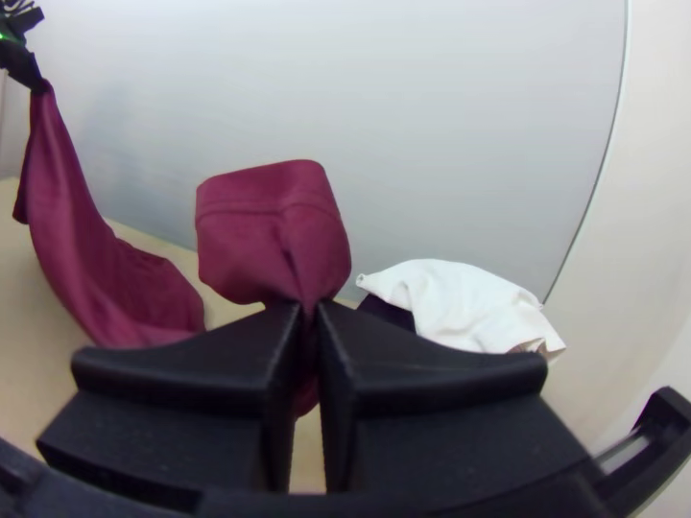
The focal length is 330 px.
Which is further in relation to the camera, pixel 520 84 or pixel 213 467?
pixel 520 84

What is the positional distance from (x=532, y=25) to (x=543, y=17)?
1.71 inches

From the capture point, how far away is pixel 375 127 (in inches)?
24.23

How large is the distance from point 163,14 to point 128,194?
18.19 inches

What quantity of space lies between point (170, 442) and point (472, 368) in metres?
0.04

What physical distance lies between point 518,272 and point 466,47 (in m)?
0.53

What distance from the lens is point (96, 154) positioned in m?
0.66

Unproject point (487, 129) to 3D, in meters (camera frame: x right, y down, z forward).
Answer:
(0.301, -0.259, 0.602)

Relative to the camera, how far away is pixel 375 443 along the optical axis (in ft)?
0.12

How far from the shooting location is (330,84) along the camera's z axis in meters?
0.58

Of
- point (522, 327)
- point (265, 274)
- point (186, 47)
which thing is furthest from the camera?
point (186, 47)

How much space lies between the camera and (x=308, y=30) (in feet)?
1.75

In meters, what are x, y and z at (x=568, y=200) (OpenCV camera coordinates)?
(0.542, -0.119, 0.653)

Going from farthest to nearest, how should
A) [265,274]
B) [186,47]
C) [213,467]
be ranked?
[186,47] > [265,274] > [213,467]

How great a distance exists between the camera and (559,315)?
2.525 feet

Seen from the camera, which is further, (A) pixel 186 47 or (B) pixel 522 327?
(A) pixel 186 47

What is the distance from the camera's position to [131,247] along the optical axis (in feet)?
1.54

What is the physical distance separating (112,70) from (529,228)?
1085 mm

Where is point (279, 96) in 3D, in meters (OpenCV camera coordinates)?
(-0.128, -0.326, 0.595)

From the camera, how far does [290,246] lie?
105 millimetres

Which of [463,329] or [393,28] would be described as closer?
[463,329]

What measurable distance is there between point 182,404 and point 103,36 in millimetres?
947

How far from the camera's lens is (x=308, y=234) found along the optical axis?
0.352ft
